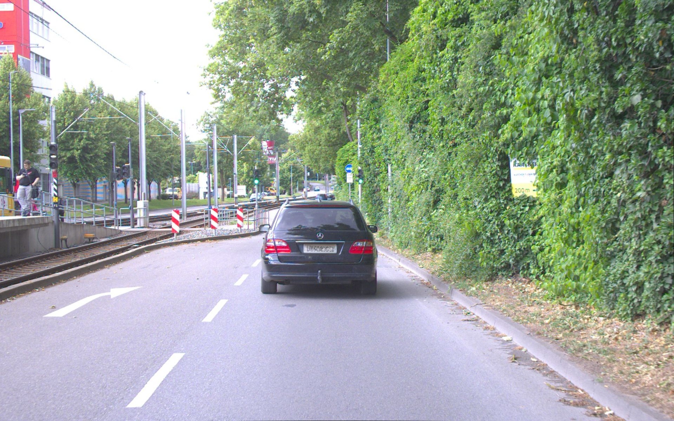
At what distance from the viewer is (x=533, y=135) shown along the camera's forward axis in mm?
14401

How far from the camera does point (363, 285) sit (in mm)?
17953

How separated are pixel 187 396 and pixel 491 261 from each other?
31.1 feet

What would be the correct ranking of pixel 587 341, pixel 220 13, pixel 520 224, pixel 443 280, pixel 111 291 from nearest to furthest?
pixel 587 341 < pixel 520 224 < pixel 111 291 < pixel 443 280 < pixel 220 13

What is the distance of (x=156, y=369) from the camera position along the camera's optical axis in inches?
421

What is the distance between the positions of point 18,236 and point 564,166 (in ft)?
77.4

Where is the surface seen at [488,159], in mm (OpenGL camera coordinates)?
(2288, 694, -17902)

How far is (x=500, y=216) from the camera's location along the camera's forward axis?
1756cm

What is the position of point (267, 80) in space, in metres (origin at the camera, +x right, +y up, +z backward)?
(-2.83, 5.25, -50.41)

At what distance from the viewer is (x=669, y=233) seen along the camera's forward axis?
1037 centimetres

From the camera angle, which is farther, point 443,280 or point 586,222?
point 443,280

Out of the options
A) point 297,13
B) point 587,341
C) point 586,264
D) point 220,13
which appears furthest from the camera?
point 220,13

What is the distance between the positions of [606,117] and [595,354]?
2181 millimetres

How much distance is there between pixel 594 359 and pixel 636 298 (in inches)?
58.4

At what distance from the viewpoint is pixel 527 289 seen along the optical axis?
16.8 m

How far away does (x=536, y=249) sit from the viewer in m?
16.9

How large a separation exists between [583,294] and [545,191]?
366 cm

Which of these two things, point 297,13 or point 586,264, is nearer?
point 586,264

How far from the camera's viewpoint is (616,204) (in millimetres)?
11886

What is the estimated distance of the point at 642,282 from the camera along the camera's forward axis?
11211 mm

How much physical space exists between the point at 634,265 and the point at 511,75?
16.7 feet

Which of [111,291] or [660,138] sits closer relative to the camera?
[660,138]

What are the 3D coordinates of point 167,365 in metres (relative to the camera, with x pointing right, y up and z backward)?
(-1.54, -1.45, -11.06)
